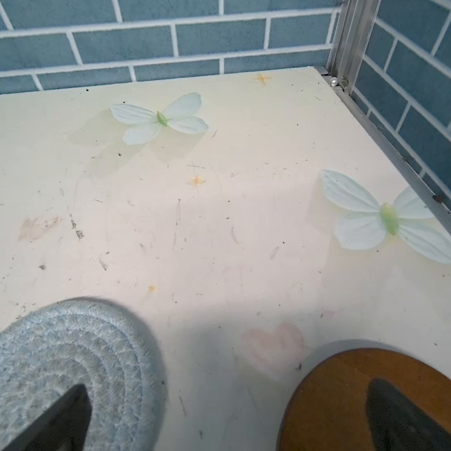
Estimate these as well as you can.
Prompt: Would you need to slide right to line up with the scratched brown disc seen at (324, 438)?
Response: Yes

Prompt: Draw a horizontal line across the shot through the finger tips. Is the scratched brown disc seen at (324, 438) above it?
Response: No.

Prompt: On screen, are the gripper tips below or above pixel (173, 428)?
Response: In the camera image, the gripper tips are above pixel (173, 428).

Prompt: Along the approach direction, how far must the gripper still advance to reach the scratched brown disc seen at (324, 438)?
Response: Roughly 0.014 metres ahead of the tips.

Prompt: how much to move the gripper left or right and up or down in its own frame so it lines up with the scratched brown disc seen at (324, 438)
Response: Move the gripper 0.047 metres right and 0.050 metres down.

